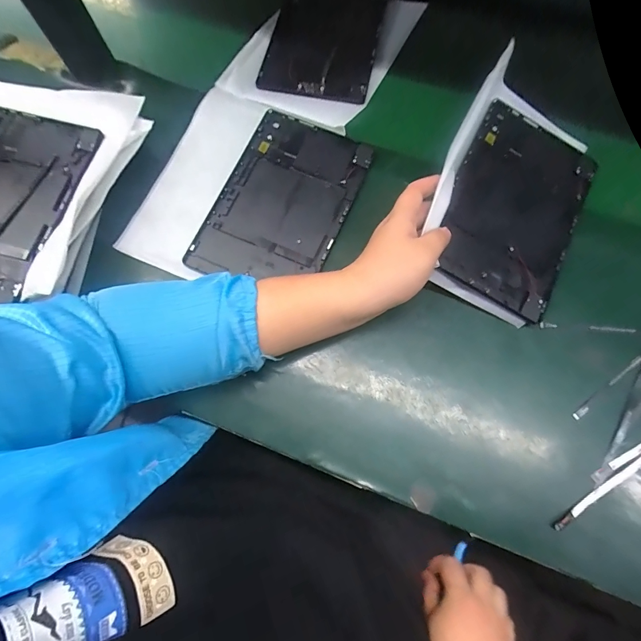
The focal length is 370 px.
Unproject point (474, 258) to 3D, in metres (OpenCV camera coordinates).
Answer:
(0.167, -0.068, 0.407)

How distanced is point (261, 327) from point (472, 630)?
1.265ft

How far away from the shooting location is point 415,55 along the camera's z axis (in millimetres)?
573

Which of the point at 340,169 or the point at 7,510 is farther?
the point at 340,169

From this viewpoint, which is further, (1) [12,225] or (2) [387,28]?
(2) [387,28]

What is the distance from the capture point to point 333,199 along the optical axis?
0.455m

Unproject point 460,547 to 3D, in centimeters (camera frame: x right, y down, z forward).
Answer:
(18.2, 29.5, 48.6)

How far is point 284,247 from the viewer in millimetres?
444

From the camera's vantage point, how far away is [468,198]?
422mm

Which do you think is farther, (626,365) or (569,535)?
(626,365)

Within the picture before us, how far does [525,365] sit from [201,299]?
1.143ft

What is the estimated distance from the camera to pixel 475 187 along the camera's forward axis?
1.413 ft

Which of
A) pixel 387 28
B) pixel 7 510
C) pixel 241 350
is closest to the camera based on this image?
pixel 7 510

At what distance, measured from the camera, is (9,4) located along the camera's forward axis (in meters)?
0.647

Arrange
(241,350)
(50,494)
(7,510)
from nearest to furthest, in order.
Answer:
(7,510)
(50,494)
(241,350)

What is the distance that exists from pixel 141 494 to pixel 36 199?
1.214ft

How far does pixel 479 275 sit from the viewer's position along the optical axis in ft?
1.336

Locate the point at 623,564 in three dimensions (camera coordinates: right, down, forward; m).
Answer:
(0.289, 0.233, 0.357)

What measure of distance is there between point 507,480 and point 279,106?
540 mm

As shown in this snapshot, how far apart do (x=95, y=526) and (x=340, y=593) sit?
0.215m

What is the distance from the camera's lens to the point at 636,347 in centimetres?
41.2

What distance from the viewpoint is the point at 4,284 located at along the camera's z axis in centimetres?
39.8

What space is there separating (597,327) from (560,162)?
0.684 feet
